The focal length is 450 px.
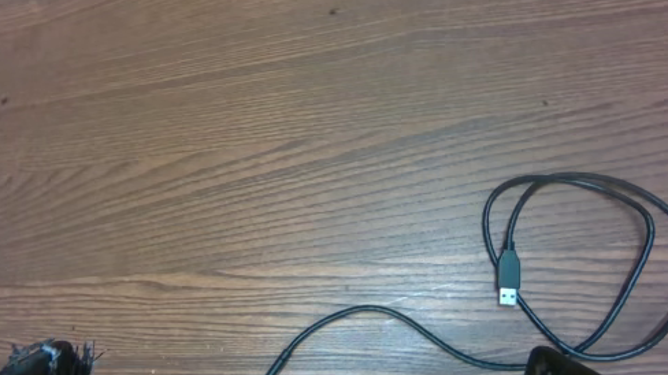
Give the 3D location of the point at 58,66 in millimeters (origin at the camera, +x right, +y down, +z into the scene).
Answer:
(-328, -144, 513)

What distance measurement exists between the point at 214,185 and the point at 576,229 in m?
0.312

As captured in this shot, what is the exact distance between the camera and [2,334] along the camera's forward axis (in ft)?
1.322

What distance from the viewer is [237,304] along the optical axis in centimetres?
37.6

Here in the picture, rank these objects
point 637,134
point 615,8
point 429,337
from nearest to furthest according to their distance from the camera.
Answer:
point 429,337, point 637,134, point 615,8

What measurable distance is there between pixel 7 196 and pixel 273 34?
336mm

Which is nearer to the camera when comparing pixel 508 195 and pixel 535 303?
pixel 535 303

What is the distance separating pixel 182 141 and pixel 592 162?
1.211 feet

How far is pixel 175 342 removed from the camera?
37.3 cm

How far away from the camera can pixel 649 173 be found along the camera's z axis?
0.358 meters

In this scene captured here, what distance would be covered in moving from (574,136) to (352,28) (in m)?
0.229

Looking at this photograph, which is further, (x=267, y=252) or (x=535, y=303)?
(x=267, y=252)

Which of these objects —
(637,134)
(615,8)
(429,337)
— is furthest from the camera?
(615,8)

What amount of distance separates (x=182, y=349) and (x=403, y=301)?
0.192m

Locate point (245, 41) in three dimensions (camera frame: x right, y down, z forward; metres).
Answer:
(-0.095, -0.155, 0.474)

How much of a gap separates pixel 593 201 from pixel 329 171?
214 mm

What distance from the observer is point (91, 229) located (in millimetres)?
427

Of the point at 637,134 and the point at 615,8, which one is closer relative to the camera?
the point at 637,134

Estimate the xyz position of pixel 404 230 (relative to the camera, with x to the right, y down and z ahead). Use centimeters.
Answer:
(5.8, 3.6, 37.4)

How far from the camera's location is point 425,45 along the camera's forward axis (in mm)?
434

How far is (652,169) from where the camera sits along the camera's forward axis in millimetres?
359

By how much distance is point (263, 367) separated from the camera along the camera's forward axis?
1.161ft

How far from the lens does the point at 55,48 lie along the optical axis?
525 mm
